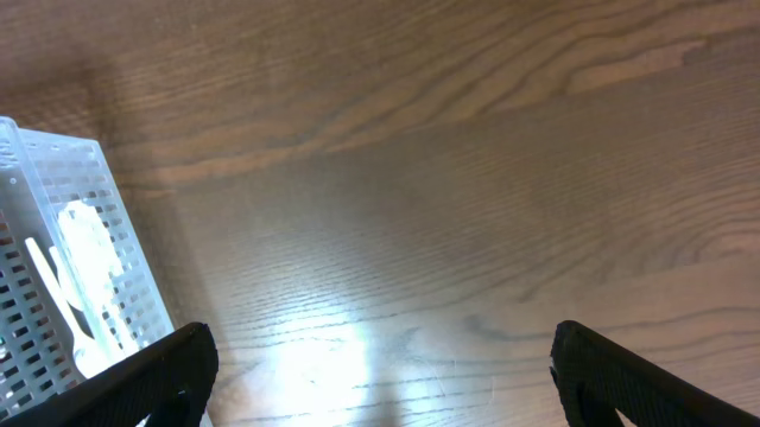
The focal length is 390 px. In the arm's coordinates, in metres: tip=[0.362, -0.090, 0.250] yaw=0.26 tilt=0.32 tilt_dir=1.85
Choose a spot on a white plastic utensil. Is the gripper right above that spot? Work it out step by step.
White plastic utensil: at (90, 361)
Going straight down, the gripper lands at: (379, 218)
Offset right in the picture ≈ -0.277 m
Offset up in the picture ≈ -0.142 m
Picture right, in the arm's axes = (cos(yaw), sin(yaw)) = (cos(0.26), sin(0.26)) = (0.966, 0.257)
Picture up, in the arm's axes = (-sin(yaw), cos(yaw)) = (-0.257, 0.966)
Move = offset right × picture right + offset up × picture up = -0.277 × (0.966, 0.257) + (-0.142) × (-0.257, 0.966) = (-0.231, -0.208) m
Goal = tip + move = (0.362, -0.090) + (-0.231, -0.208) = (0.131, -0.298) m
Length of the move = √((-0.231)² + (-0.208)²) = 0.311 m
Lined up (within 0.02 m)? 0.311 ≥ 0.02, so no
